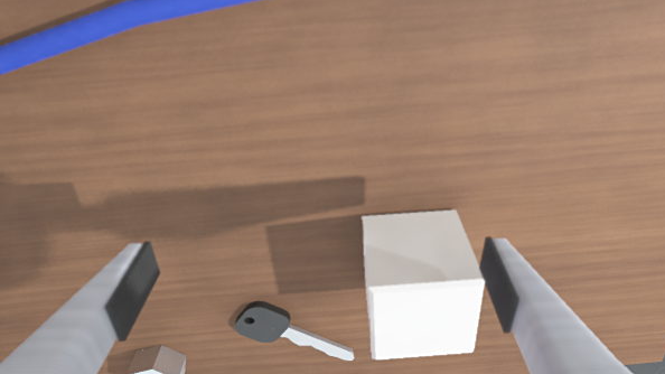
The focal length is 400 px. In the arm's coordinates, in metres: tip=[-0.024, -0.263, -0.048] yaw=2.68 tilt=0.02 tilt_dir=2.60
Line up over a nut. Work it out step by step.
Nut: at (156, 366)
Where the gripper would land: (323, 183)
Error right in the picture ≈ -0.066 m
Error up in the picture ≈ -0.078 m
Picture right, in the arm's axes = (cos(yaw), sin(yaw)) = (cos(2.68), sin(2.68)) = (-0.895, 0.445)
Picture up, in the arm's axes = (-sin(yaw), cos(yaw)) = (-0.445, -0.895)
Move = error right × picture right + error up × picture up = -0.066 × (-0.895, 0.445) + (-0.078) × (-0.445, -0.895) = (0.094, 0.040) m
New position = tip + move = (-0.024, -0.263) + (0.094, 0.040) = (0.070, -0.223) m
Distance to move = √(0.094² + 0.040²) = 0.102 m
Lined up before the move (within 0.02 m)? 0.102 ≥ 0.02, so no
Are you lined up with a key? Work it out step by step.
Key: at (278, 326)
Where the gripper would land: (323, 183)
Error right in the picture ≈ -0.019 m
Error up in the picture ≈ -0.065 m
Picture right, in the arm's axes = (cos(yaw), sin(yaw)) = (cos(2.68), sin(2.68)) = (-0.895, 0.445)
Picture up, in the arm's axes = (-sin(yaw), cos(yaw)) = (-0.445, -0.895)
Move = error right × picture right + error up × picture up = -0.019 × (-0.895, 0.445) + (-0.065) × (-0.445, -0.895) = (0.046, 0.050) m
New position = tip + move = (-0.024, -0.263) + (0.046, 0.050) = (0.022, -0.213) m
Distance to move = √(0.046² + 0.050²) = 0.068 m
Lined up (within 0.02 m)? 0.068 ≥ 0.02, so no
